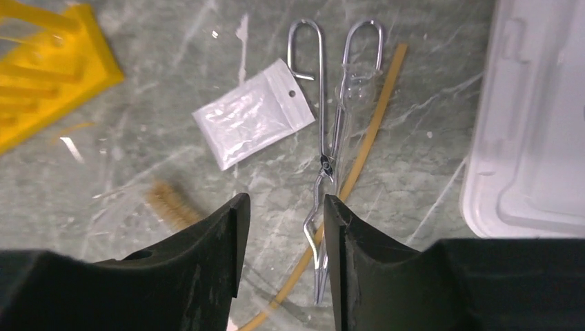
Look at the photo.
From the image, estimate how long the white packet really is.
9.5 centimeters
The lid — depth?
21.5 centimeters
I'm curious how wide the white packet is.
5.7 centimeters
